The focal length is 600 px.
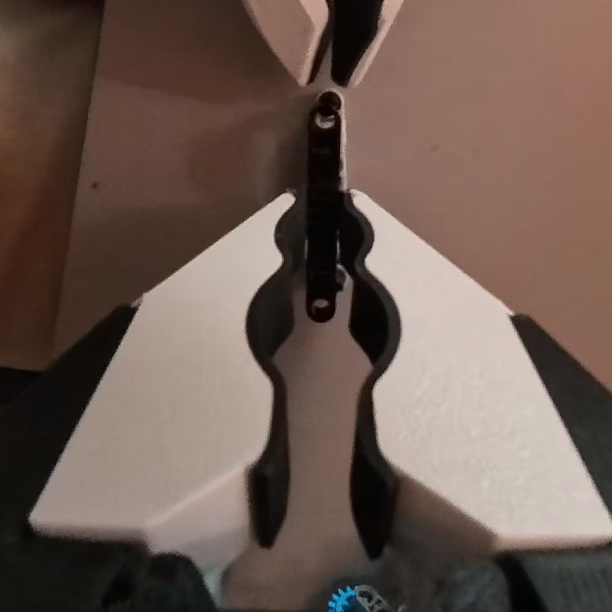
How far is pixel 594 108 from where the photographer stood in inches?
6.06

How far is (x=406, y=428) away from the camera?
0.077 metres

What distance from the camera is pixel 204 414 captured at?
7.9cm

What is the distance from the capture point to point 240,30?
15.4cm

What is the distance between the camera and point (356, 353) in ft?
0.619

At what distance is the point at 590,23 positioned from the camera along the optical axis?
14.6cm

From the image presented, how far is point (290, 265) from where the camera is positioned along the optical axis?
12.7 cm

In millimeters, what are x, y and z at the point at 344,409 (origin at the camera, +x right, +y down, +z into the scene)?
(13, 32, 197)

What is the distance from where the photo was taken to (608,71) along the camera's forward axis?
5.91 inches

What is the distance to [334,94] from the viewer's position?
0.506 feet

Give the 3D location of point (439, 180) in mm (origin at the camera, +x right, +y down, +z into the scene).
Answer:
(38, -36, 166)
